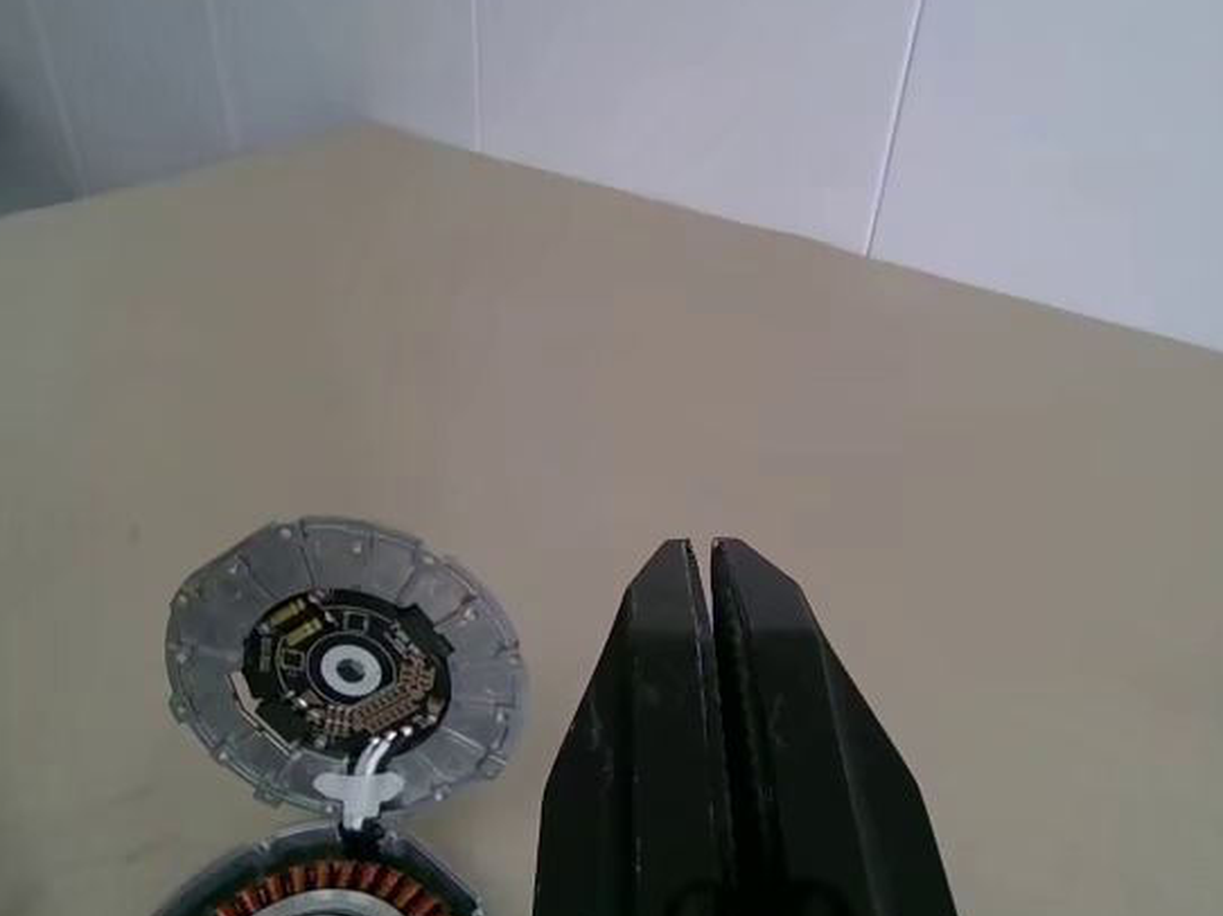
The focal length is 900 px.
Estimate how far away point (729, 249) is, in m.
0.64
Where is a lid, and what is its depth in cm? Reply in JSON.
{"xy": [346, 666], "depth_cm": 22.5}
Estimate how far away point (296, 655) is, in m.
0.22
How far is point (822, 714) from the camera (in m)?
0.07
